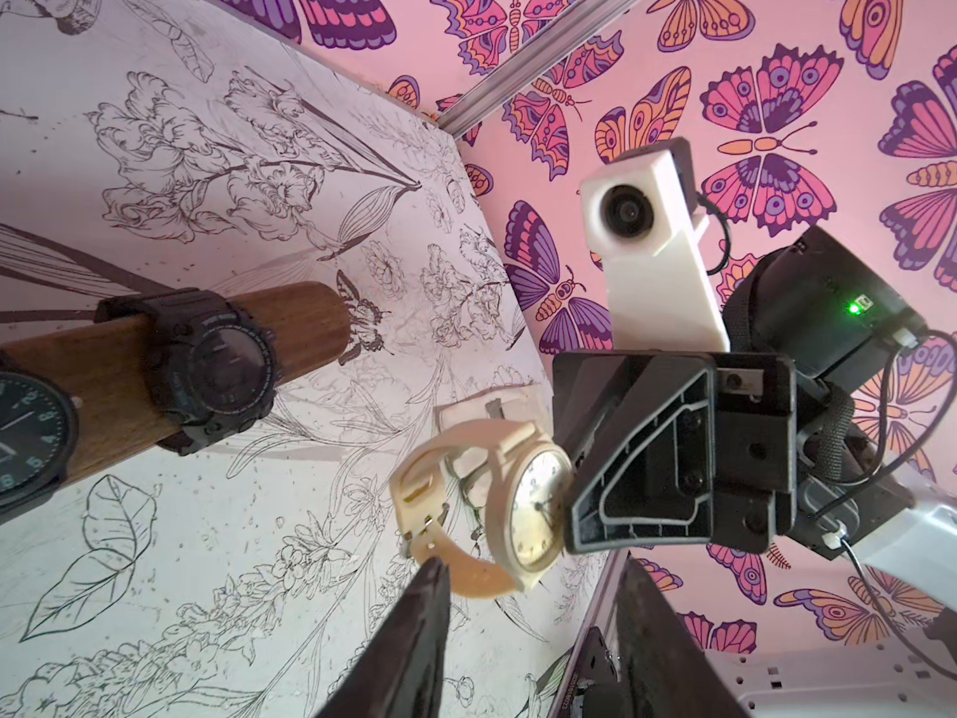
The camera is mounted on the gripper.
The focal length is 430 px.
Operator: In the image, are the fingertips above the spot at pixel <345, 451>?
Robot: no
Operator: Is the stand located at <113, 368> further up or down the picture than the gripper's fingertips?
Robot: up
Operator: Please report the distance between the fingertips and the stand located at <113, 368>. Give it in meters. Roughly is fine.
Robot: approx 0.18 m
